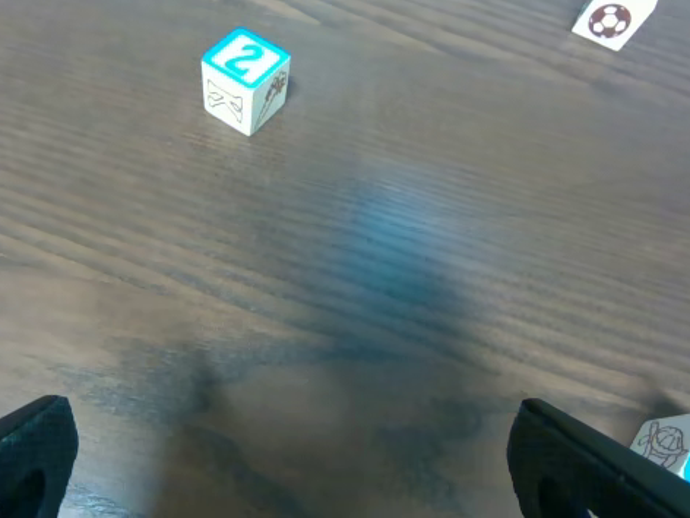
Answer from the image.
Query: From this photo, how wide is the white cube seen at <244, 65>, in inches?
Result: 1.7
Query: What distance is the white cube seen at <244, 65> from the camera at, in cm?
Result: 20.6
